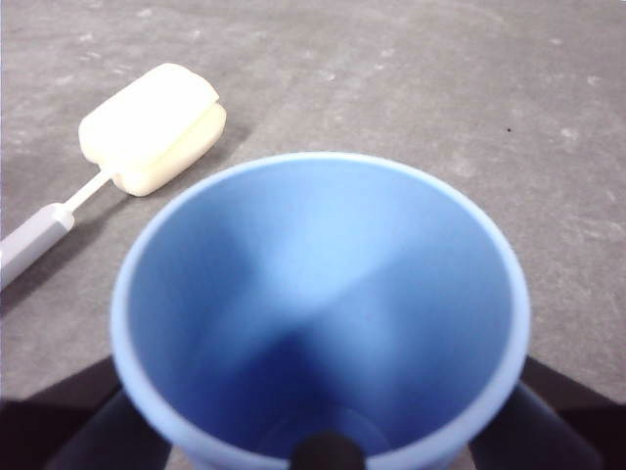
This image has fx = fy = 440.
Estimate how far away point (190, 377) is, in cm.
9.9
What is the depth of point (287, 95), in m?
0.344
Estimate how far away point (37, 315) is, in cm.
20.9
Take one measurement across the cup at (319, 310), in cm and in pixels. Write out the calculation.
Actual size ≈ 6.9 cm
Edges: (111, 310), (528, 310)
Size in the image = 528 - 111 = 417 px
